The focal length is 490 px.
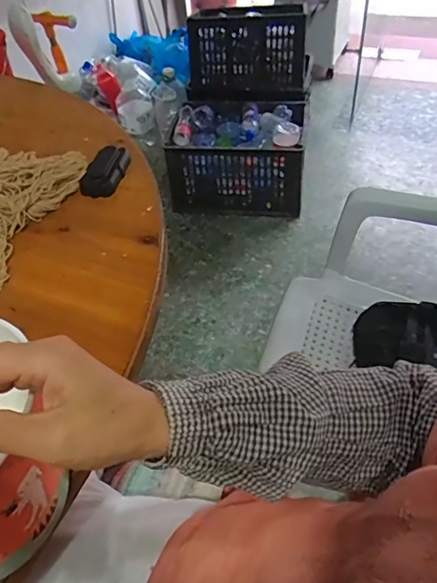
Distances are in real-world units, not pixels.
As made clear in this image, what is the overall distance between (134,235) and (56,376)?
386 mm

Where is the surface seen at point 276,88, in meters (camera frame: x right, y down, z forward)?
(0.220, -0.777, 1.852)

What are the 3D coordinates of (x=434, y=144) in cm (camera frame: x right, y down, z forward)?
(91.1, -62.1, 206.6)

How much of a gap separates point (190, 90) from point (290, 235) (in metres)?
0.71

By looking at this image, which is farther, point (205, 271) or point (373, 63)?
point (373, 63)

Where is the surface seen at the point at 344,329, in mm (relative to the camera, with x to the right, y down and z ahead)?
(242, 73, 952)

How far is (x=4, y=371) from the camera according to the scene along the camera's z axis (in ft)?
0.82

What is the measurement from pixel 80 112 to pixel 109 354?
539 millimetres

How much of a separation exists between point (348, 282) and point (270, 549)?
641 mm

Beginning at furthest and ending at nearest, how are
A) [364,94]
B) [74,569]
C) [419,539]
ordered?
[364,94]
[74,569]
[419,539]

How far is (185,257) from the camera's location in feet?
5.60

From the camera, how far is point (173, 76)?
2.00 metres

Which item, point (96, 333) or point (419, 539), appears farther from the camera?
point (96, 333)

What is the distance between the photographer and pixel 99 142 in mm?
779

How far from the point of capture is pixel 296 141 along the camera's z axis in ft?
5.27

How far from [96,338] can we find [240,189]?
1.33 metres

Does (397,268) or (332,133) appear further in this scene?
(332,133)

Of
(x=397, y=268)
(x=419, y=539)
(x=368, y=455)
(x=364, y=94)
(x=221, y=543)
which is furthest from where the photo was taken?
(x=364, y=94)

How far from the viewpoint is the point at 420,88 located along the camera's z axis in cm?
241.9

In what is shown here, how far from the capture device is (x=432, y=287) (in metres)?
1.54

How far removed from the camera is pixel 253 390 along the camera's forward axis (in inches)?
12.70

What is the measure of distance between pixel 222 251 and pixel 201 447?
1.42 m

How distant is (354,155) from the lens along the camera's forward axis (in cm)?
204.0
